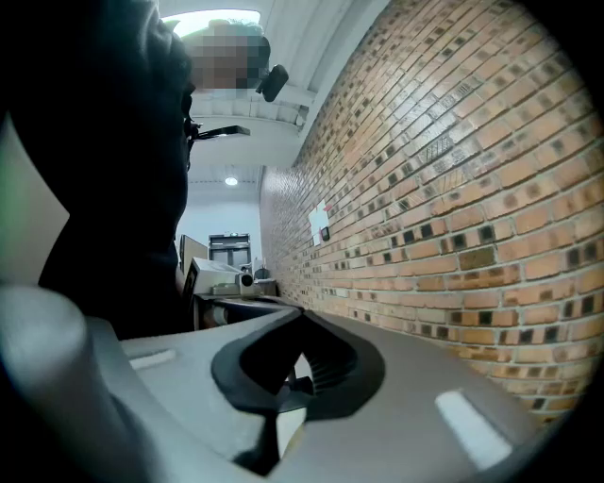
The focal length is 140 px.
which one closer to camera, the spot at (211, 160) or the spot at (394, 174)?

spot at (394, 174)

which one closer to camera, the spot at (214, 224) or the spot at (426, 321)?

spot at (426, 321)

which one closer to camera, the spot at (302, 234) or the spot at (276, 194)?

spot at (302, 234)

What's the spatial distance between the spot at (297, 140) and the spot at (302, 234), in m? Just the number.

1.06

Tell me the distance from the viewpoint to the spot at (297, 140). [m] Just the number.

1.39

